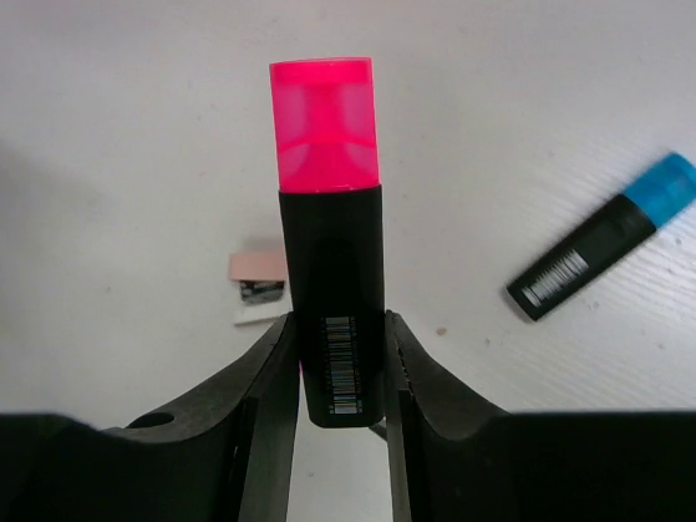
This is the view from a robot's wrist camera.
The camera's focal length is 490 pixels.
**Question:** Okay, the spot at (x=143, y=177) versus the spot at (x=431, y=380): which one's closer to the camera? Use a full sentence.
**Answer:** In this photo, of the spot at (x=143, y=177) and the spot at (x=431, y=380), the one closer to the camera is the spot at (x=431, y=380).

**Question:** If I'm looking through this camera, how far away is the spot at (x=415, y=282)? Use a full sentence.
**Answer:** Looking through the camera, the spot at (x=415, y=282) is about 27.2cm away.

**Question:** Taking depth into account, what's the distance between the spot at (x=357, y=344) and the spot at (x=553, y=194)? Use a full sentence.
**Answer:** In the real scene, the spot at (x=357, y=344) and the spot at (x=553, y=194) are separated by 17.0cm, point to point.

